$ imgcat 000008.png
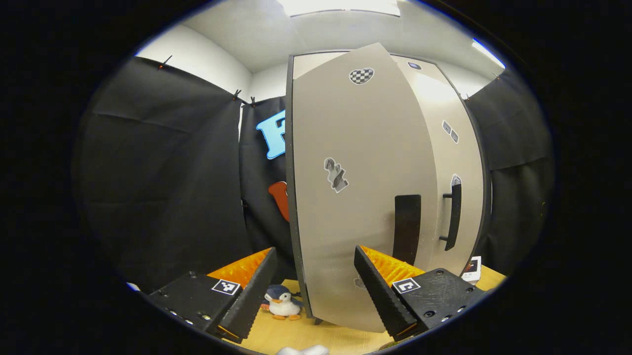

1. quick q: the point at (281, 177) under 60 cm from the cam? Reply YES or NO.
NO.
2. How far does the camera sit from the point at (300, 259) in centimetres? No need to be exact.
33
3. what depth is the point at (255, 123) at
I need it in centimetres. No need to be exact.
94
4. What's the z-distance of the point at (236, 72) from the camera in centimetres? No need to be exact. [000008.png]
111
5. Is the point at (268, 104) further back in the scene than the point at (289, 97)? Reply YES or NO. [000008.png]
YES.
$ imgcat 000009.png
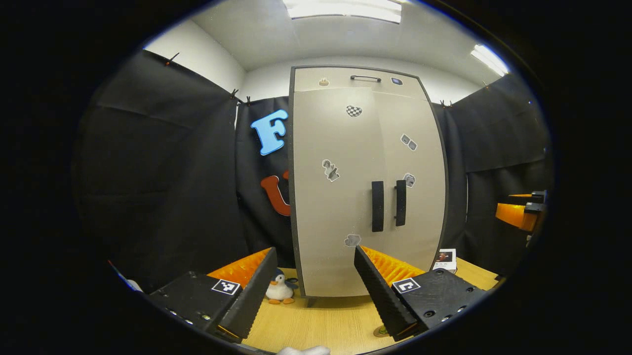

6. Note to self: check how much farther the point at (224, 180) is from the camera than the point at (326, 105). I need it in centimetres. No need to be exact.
41
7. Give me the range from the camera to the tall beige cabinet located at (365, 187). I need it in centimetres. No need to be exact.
43
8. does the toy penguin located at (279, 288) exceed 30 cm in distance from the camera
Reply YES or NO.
YES.
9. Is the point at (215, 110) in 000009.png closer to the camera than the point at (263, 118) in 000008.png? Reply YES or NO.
YES.
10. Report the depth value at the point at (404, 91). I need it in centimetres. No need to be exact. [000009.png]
43
